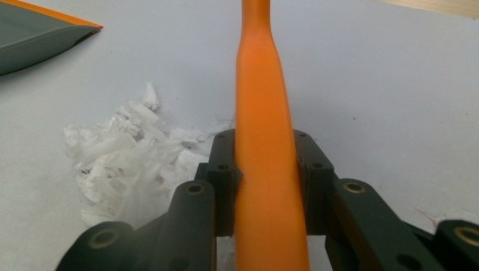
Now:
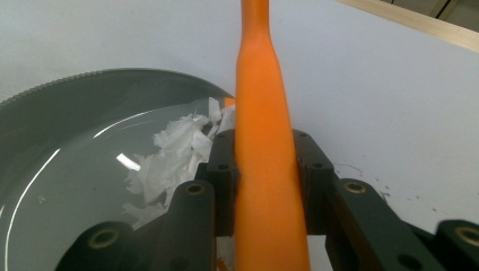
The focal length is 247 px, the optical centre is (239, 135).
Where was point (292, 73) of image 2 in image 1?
[194, 50]
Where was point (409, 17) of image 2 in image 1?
out of view
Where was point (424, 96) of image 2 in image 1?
[316, 45]
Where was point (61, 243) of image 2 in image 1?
out of view
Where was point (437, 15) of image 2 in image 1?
out of view
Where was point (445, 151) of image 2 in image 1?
[330, 89]
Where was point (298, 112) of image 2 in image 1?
[199, 82]
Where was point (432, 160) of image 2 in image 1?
[318, 99]
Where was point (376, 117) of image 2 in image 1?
hidden
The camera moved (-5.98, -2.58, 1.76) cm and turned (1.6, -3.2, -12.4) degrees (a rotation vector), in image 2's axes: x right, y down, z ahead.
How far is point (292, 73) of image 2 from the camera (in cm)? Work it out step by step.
Match in image 1: (194, 50)
Lens distortion: small
Without the rotation = (194, 50) rotated by (-1.6, 3.2, 12.4) degrees = (227, 52)
Parallax in x = 227 - 292 = -65 px
Pixels from centre = 227 - 239 = -12 px
Depth = (focal length · move right - pixels from centre · move ahead) / parallax = (247 · (-5.98) - (-12) · 1.76) / (-65) = (-1477.06 - (-21.12)) / (-65) = -1455.94 / (-65) = 22.4 cm
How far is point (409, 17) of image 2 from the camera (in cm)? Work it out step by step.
Match in image 1: out of view, so can't triangulate
Estimated depth ≈ 34.0 cm
